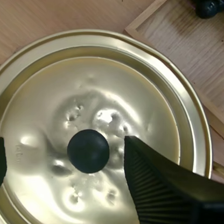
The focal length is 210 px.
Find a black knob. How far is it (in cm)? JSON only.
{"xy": [88, 151], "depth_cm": 11.8}
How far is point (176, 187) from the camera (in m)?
0.060
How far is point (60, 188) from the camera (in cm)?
14.1
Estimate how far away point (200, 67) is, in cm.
22.1
